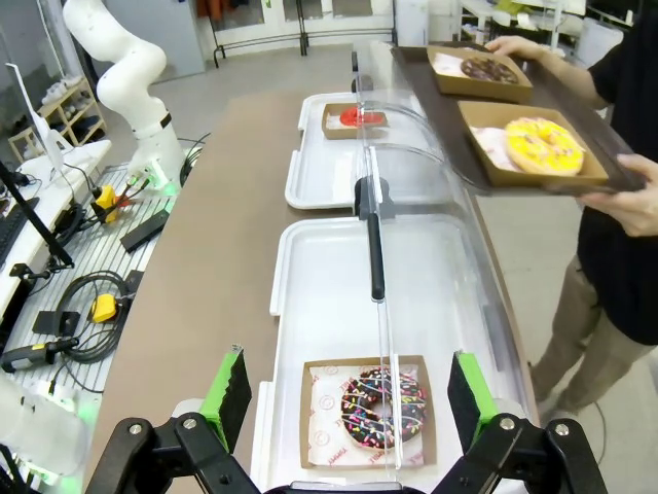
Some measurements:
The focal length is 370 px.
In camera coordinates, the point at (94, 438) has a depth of 403 mm.
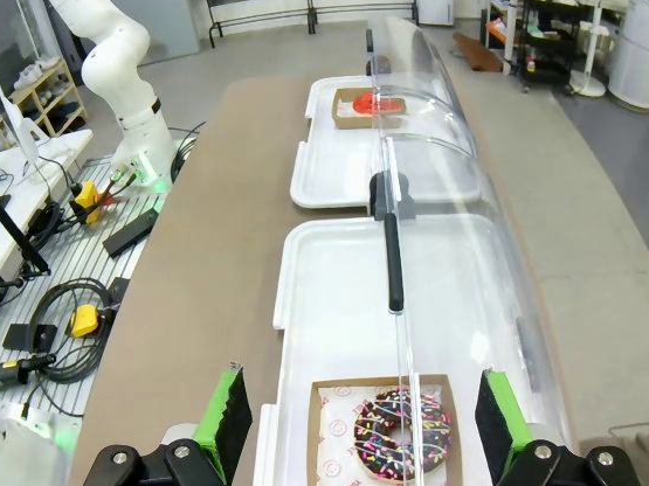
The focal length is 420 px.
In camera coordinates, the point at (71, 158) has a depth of 1117 mm.
